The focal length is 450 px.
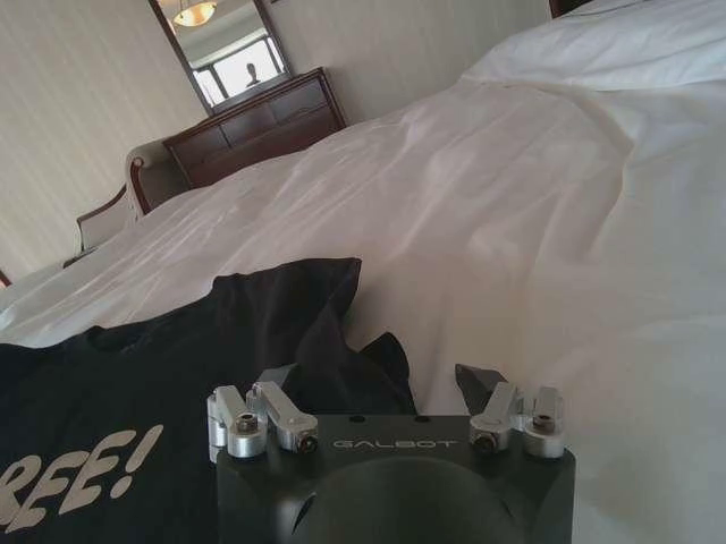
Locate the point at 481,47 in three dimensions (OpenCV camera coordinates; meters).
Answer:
(0.870, -1.596, 3.081)

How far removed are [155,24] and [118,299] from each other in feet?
10.498

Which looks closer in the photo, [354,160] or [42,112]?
[354,160]

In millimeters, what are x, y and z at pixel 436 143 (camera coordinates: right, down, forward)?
(117, -195, 656)

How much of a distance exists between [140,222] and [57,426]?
1.063 metres

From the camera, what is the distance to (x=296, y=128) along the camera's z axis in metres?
2.865

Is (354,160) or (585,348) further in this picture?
(354,160)

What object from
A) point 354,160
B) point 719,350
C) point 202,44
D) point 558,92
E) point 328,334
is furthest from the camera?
point 202,44

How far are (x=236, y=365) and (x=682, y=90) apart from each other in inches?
20.52

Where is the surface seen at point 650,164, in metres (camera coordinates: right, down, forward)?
(0.213, -0.080, 0.319)

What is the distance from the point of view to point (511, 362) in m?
0.209

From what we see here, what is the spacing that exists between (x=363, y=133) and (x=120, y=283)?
27.67 inches

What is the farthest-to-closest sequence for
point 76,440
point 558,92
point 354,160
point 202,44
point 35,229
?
point 35,229
point 202,44
point 354,160
point 558,92
point 76,440

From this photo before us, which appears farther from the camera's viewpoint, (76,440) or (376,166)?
(376,166)

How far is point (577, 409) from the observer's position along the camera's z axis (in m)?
0.173

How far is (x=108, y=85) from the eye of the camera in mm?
3202

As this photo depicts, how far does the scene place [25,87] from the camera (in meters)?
3.214

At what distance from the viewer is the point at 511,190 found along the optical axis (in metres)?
0.401

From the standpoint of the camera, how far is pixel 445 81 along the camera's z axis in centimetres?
316.6

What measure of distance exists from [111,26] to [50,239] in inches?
70.77

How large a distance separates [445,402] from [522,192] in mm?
241

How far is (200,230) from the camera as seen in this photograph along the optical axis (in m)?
0.810

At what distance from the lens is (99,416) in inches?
13.16
